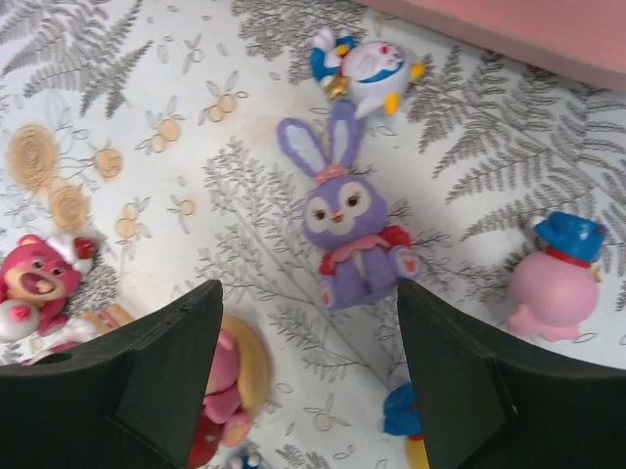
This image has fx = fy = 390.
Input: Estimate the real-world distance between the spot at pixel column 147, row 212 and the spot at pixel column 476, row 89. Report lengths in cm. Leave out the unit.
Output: 17.7
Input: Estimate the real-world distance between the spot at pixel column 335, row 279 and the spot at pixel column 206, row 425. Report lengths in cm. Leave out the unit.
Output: 8.4
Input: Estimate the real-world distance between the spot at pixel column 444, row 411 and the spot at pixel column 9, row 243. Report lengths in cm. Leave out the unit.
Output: 27.3
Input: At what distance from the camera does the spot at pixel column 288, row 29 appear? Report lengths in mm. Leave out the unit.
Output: 186
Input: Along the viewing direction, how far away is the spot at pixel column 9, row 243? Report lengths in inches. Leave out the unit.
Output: 9.6
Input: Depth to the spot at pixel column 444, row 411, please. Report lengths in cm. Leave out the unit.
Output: 9.6
